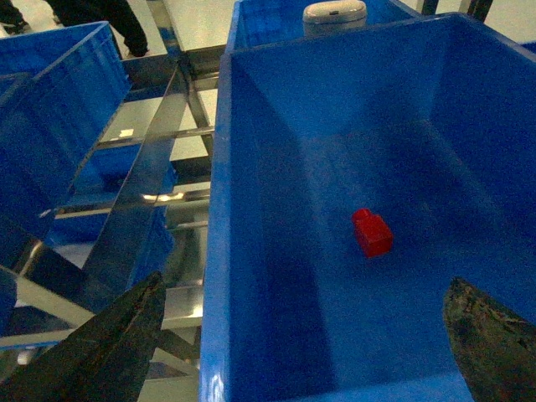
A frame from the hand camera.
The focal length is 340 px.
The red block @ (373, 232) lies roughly 31 cm from the fingertips.
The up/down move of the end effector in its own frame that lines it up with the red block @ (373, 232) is 15 cm down.
